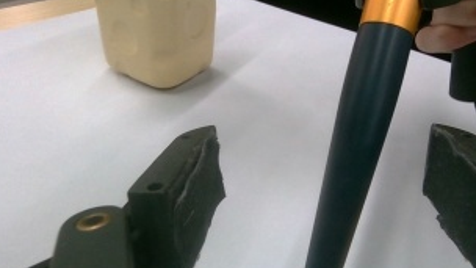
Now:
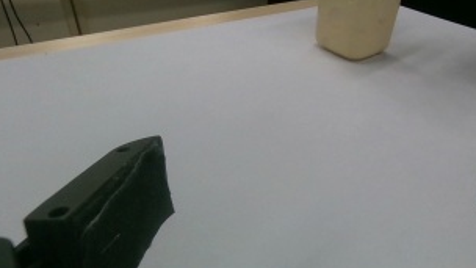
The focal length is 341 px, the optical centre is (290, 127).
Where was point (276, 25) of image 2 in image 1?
[49, 40]
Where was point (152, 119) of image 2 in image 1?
out of view
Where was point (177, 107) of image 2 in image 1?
out of view
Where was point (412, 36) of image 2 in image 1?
[245, 37]
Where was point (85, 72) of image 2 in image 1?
out of view
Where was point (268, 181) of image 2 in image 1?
out of view
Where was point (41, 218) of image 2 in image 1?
on the gripper
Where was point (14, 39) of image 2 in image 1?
out of view
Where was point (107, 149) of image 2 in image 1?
out of view
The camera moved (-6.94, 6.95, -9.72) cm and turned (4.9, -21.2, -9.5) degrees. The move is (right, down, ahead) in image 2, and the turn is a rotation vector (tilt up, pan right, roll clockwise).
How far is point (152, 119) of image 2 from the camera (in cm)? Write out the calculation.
Match in image 1: out of view, so can't triangulate
Estimated depth ≈ 29.3 cm
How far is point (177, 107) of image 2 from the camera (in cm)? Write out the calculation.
Match in image 1: out of view, so can't triangulate
Estimated depth ≈ 31.1 cm
